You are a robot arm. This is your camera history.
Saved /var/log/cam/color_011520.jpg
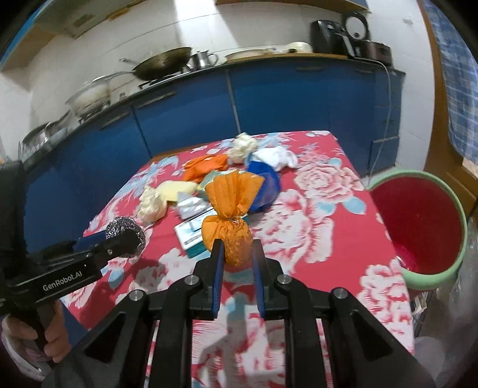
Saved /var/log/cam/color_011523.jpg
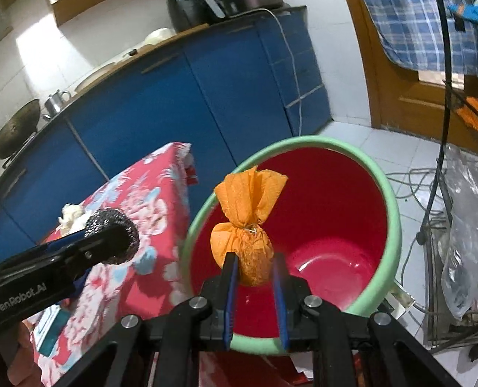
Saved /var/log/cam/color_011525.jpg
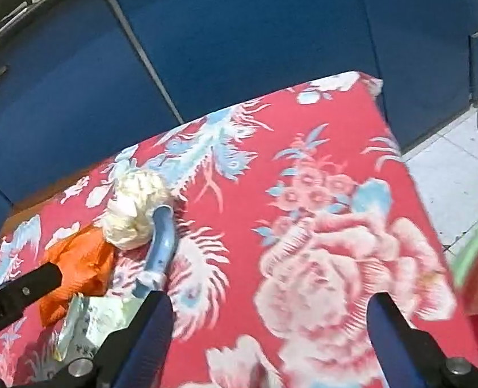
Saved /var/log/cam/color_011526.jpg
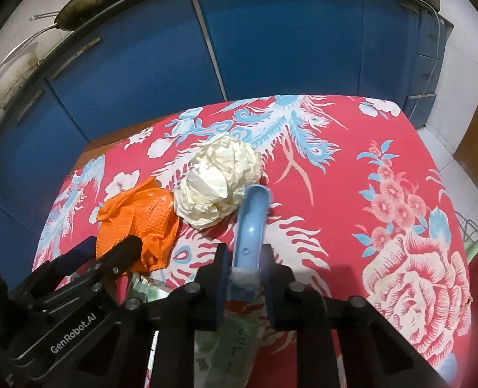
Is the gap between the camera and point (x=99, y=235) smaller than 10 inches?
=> Yes.
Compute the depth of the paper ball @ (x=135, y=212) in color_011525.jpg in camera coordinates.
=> 10.3 inches.
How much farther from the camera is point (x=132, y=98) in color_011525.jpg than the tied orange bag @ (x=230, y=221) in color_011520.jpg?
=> 18.4 inches.
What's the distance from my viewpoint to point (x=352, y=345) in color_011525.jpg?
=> 6.5 inches.
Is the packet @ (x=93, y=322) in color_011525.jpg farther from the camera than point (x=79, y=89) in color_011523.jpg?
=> No.
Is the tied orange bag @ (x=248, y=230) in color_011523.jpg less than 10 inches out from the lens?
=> Yes.
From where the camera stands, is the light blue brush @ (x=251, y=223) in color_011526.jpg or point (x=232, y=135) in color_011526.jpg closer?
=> The light blue brush @ (x=251, y=223) in color_011526.jpg.
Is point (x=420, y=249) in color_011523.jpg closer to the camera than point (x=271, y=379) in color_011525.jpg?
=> No.
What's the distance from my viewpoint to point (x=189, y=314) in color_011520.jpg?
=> 2.5 inches.
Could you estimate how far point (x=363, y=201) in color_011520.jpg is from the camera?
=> 8.5 inches.
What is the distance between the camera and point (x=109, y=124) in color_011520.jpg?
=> 22.1 inches.
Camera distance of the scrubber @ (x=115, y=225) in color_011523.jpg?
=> 5.7 inches.
